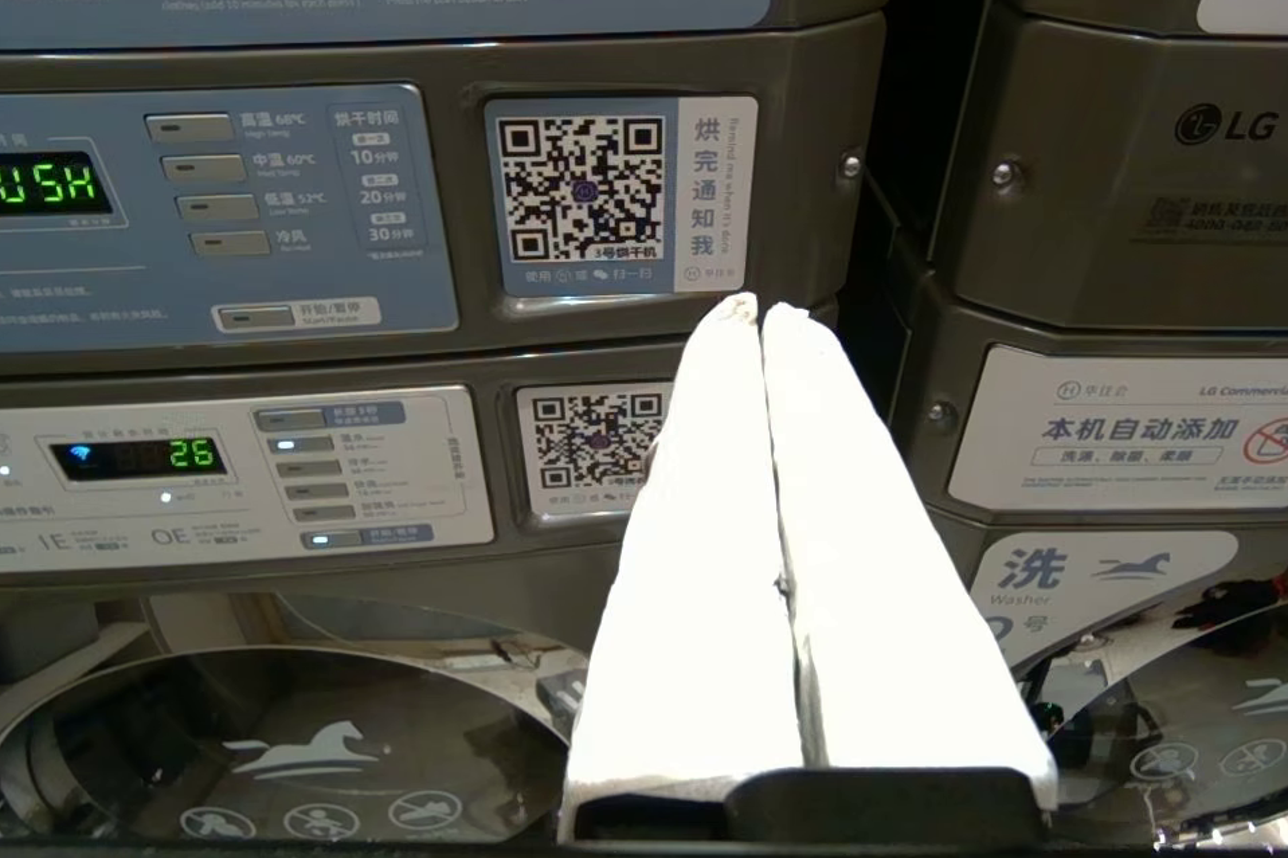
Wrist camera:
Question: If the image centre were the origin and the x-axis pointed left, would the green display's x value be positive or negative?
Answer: positive

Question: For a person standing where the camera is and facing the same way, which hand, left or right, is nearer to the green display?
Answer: left

